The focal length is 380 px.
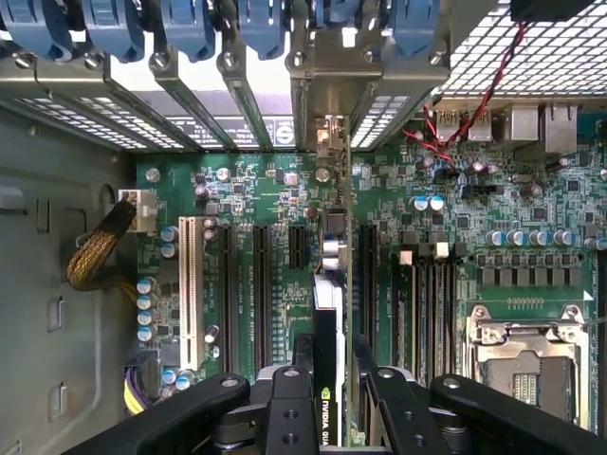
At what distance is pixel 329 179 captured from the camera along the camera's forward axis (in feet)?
0.72

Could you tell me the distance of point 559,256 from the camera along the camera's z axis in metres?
0.22

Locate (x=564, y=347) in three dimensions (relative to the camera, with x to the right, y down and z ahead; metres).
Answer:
(0.153, 0.068, 0.217)

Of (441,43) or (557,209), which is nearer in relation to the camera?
(441,43)

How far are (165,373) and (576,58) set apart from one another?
0.806ft

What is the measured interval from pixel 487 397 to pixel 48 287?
16.7 cm

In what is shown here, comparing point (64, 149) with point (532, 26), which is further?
point (64, 149)

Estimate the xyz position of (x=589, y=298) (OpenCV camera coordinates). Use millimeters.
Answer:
(171, 40, 222)

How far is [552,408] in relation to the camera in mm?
221

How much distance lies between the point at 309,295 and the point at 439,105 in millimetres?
125

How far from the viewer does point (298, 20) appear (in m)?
0.10

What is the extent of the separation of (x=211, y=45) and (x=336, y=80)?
0.124 ft

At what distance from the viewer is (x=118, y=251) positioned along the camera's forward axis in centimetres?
20.4

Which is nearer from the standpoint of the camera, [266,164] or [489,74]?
[489,74]

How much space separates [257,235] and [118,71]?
11.9cm

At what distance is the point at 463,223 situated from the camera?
21.9 cm

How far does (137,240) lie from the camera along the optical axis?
21.7 centimetres

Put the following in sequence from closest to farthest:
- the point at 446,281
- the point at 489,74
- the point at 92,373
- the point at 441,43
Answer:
the point at 441,43 < the point at 489,74 < the point at 92,373 < the point at 446,281

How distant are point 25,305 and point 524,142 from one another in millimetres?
245

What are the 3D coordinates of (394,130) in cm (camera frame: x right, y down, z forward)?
(4.1, -4.6, 17.2)

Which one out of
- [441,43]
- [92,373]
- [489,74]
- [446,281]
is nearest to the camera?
[441,43]

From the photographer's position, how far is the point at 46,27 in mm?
95

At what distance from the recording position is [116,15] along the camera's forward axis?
9.4 centimetres
